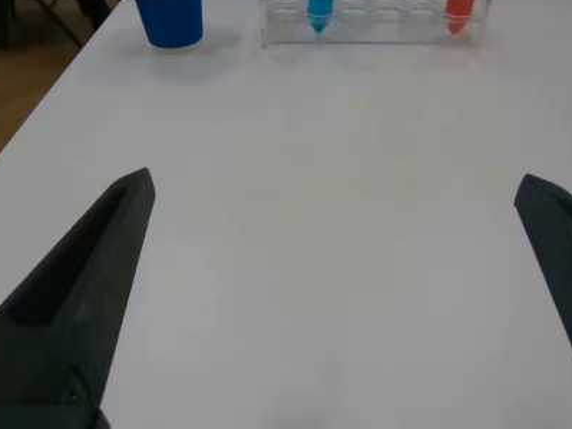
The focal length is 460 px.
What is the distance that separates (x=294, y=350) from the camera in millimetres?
244

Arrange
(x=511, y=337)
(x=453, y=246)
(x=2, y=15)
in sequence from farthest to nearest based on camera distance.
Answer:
(x=2, y=15)
(x=453, y=246)
(x=511, y=337)

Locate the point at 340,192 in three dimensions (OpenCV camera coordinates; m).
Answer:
(0.039, -0.015, 0.329)

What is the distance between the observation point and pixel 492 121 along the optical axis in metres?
0.39

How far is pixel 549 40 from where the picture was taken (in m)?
0.50

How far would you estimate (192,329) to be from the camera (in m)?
0.26

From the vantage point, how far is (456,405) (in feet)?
0.73

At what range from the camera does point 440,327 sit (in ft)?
0.82

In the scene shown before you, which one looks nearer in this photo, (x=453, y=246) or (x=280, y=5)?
(x=453, y=246)

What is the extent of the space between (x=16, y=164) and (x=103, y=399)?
0.22 meters

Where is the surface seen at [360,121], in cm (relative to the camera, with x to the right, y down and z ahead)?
(6.4, -7.9, 39.2)

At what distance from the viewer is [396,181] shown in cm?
33.7

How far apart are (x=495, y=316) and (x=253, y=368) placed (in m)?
0.14

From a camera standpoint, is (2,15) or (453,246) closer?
(453,246)

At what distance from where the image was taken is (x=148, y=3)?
0.45m

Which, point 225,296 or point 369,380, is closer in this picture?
point 369,380

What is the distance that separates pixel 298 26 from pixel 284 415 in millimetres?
404

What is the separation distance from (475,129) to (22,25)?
101.82 inches

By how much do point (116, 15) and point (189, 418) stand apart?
50.7 cm

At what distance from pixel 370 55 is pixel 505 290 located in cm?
29.9

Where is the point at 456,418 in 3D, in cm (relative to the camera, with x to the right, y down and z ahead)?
(8.0, 9.6, 21.8)

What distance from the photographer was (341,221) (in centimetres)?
31.0

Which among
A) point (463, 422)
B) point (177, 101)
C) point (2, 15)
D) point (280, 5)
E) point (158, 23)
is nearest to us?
point (463, 422)
